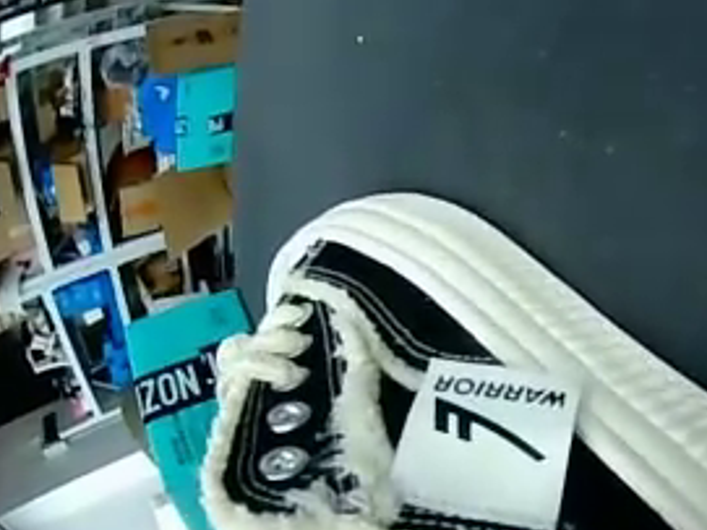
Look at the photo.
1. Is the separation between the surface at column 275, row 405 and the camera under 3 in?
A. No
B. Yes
A. No
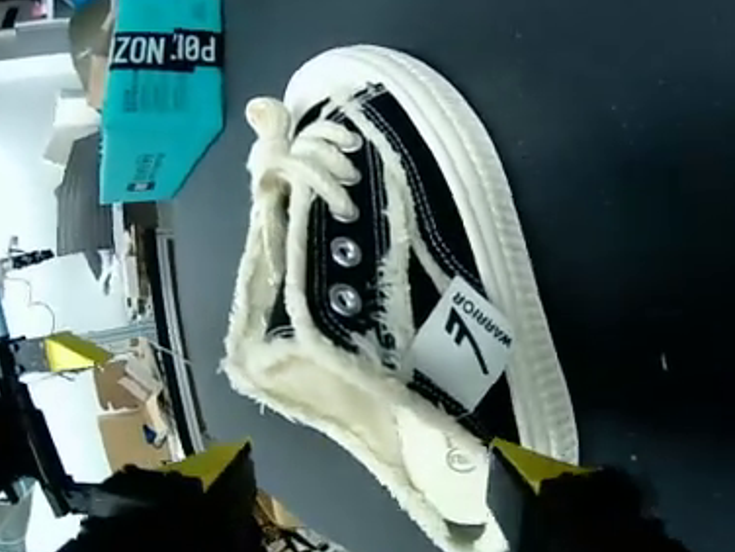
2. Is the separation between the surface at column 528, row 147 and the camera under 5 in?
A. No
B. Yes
A. No
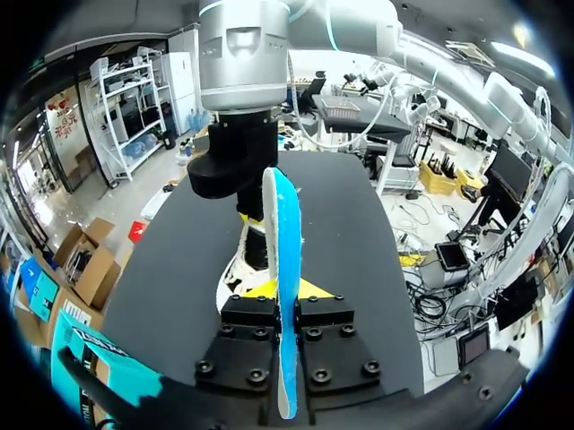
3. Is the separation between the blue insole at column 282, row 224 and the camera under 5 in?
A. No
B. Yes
B. Yes
